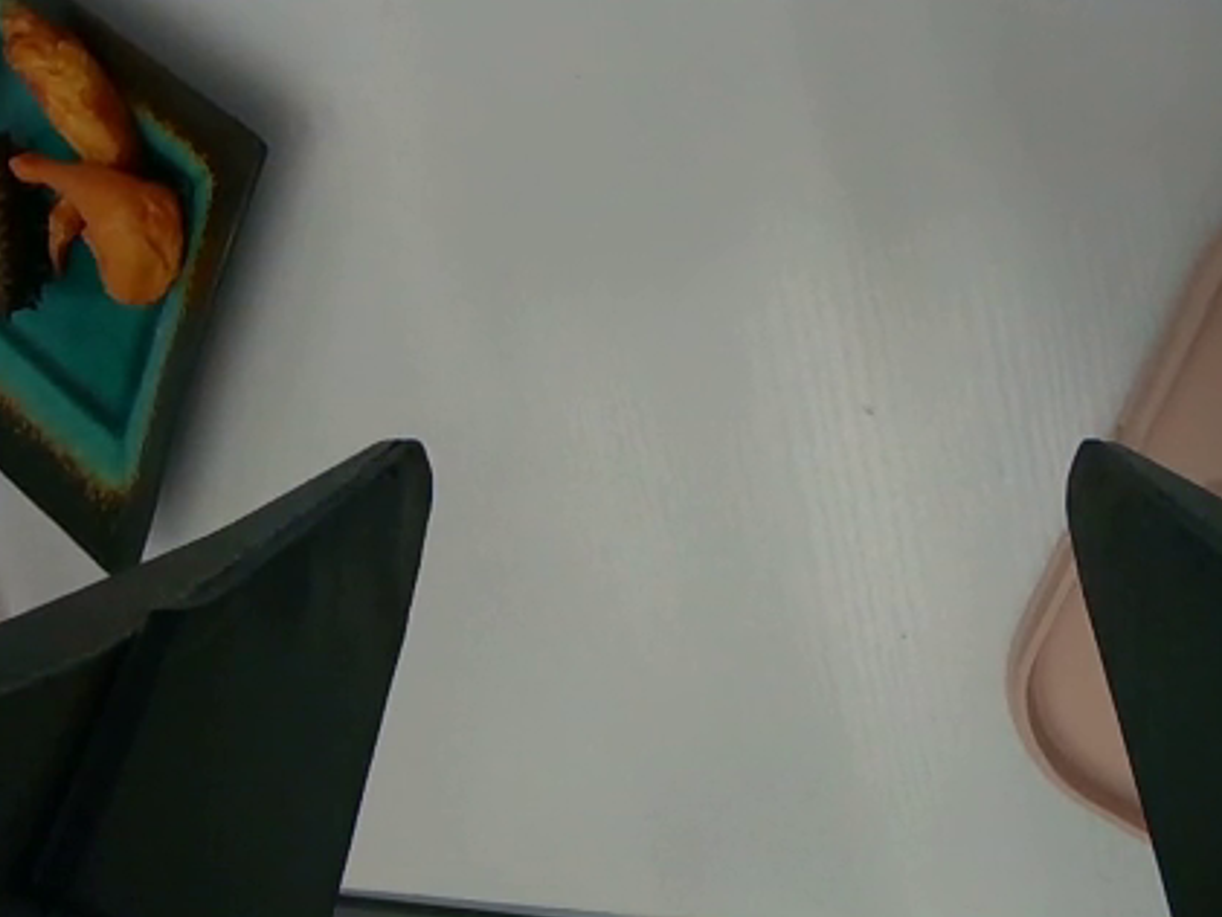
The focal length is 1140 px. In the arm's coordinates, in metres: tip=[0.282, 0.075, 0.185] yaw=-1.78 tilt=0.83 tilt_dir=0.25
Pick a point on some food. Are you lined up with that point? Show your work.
Food: pixel (7, 216)
Going straight down, the gripper lands at: (1036, 298)
Gap right in the image ≈ -0.385 m
Gap up in the image ≈ 0.019 m
Image right, in the arm's axes = (cos(yaw), sin(yaw)) = (cos(-1.78), sin(-1.78)) = (-0.208, -0.978)
Image up, in the arm's axes = (-sin(yaw), cos(yaw)) = (0.978, -0.208)
Move = gap right · image right + gap up · image up = -0.385 · (-0.208, -0.978) + 0.019 · (0.978, -0.208) = (0.099, 0.373) m
New position = tip + move = (0.282, 0.075) + (0.099, 0.373) = (0.381, 0.448) m
Length of the move = √(0.099² + 0.373²) = 0.386 m
Lined up (within 0.02 m)? 0.386 ≥ 0.02, so no
